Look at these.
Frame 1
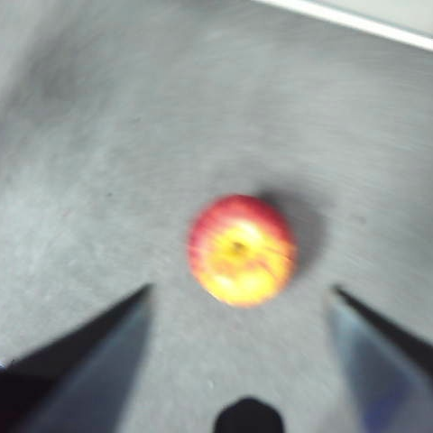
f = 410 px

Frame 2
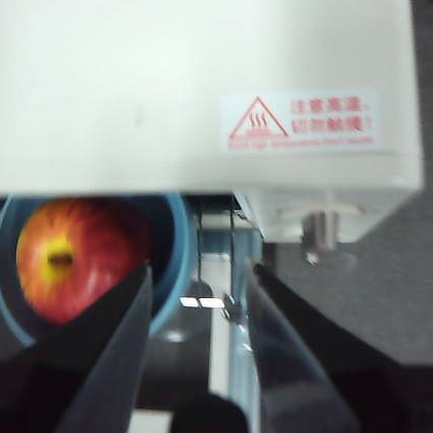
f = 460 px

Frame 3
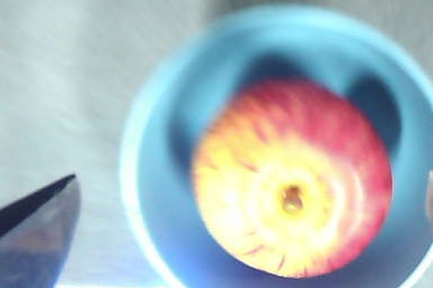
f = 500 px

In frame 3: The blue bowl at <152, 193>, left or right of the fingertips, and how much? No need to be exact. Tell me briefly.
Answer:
Probably 0.04 metres to the left.
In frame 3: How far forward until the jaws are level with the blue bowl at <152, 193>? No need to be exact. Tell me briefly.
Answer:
About 0.06 metres, forward only.
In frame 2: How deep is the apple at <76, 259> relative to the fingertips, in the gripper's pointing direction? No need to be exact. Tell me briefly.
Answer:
0.10 metres or so.
